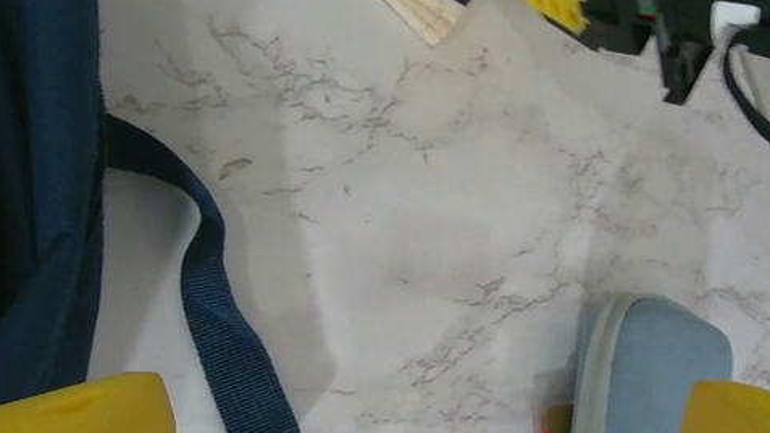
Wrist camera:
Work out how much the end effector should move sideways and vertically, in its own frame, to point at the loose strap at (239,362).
6.5 cm to the left and 7.9 cm down
